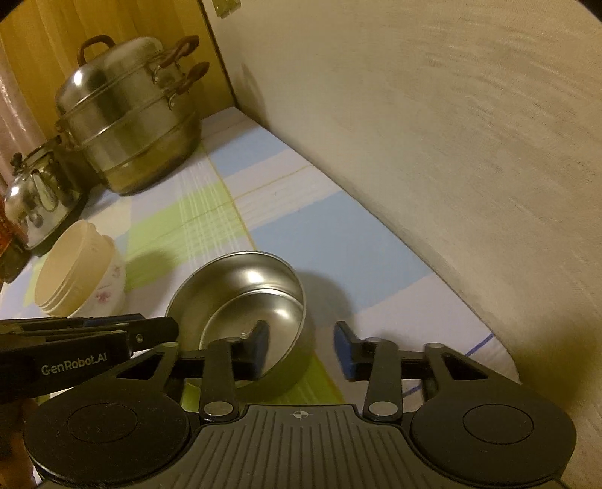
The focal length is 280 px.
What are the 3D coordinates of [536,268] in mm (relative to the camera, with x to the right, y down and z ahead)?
(140, 5, 122)

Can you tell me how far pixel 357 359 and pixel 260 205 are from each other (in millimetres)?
278

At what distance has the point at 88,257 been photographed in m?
0.22

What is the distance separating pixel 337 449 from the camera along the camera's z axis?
0.148ft

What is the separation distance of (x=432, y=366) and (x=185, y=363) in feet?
0.26

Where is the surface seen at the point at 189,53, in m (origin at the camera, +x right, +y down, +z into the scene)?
(-0.199, -0.374, 0.380)

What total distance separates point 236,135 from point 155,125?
0.545 ft

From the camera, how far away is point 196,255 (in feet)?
1.03

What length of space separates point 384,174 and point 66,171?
70.6 centimetres

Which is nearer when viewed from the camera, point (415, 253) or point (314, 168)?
point (415, 253)

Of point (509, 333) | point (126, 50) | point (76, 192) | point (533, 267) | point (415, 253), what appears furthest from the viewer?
point (76, 192)

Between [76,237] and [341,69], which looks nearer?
[341,69]

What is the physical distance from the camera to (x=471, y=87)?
10.8 centimetres

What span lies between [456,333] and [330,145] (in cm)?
24.8

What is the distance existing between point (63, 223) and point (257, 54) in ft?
1.80

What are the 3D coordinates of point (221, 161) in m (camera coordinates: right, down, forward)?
(-0.136, -0.170, 0.456)

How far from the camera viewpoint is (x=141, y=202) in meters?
0.45

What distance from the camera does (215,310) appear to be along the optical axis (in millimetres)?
245

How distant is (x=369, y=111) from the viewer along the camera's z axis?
0.687 ft

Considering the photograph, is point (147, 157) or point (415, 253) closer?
point (415, 253)

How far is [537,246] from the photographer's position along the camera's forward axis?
117 mm

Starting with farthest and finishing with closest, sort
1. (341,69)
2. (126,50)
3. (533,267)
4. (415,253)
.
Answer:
(126,50) > (415,253) > (341,69) > (533,267)

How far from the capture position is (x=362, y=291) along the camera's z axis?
233 mm
